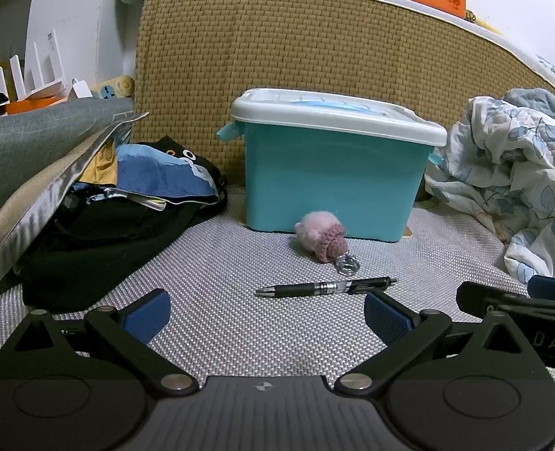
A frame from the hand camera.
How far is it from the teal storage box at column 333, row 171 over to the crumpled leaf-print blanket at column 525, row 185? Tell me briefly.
Somewhere around 11.9 inches.
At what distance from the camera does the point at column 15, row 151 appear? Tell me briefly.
Its depth is about 9.2 inches.
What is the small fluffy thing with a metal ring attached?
It looks like a fluffy pom-pom keychain.
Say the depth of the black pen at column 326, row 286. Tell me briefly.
11.1 inches, roughly.
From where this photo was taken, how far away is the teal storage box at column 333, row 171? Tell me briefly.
It's 13.9 inches away.
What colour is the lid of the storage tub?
The lid is white.
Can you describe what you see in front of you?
I see a lidded plastic storage tub on a patterned fabric surface, with a woven tan panel behind it. In front of the tub are a fluffy keychain and a slim pen-like object, and my black gripper fingers show along the bottom. Dark fabric and folded materials are piled on the left, and a crumpled printed blanket lies on the right.
